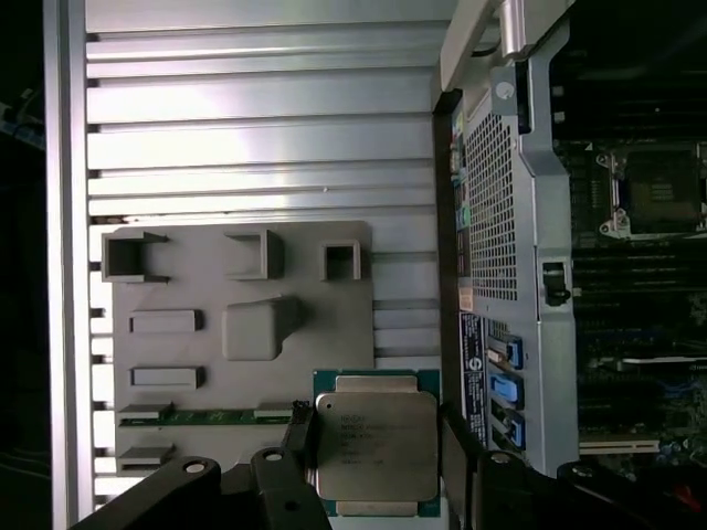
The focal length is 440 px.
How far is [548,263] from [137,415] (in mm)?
315

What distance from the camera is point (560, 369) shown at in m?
0.196

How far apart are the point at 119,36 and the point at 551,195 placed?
38.2 cm

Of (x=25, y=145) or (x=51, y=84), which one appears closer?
(x=51, y=84)

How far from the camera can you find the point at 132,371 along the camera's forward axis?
352 millimetres

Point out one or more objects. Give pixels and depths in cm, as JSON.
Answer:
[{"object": "cpu", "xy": [376, 443], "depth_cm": 15.1}, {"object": "green memory stick", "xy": [211, 417], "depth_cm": 34.5}, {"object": "grey fixture plate", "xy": [222, 277], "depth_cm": 36.2}]

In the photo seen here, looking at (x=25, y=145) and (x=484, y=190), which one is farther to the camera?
(x=25, y=145)

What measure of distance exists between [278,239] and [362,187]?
0.271 ft

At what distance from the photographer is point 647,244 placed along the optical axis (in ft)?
1.128

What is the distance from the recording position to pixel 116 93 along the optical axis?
1.228ft

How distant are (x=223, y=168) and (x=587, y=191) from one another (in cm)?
29.8

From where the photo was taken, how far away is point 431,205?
36.7cm

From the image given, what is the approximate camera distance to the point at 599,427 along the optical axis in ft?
1.113

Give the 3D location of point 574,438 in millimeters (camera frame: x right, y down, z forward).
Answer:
(101, 75, 195)

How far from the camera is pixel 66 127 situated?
377mm

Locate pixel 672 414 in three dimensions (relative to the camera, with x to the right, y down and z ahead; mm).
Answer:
(253, 111, 340)

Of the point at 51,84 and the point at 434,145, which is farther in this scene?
the point at 51,84

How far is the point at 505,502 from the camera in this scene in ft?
0.304
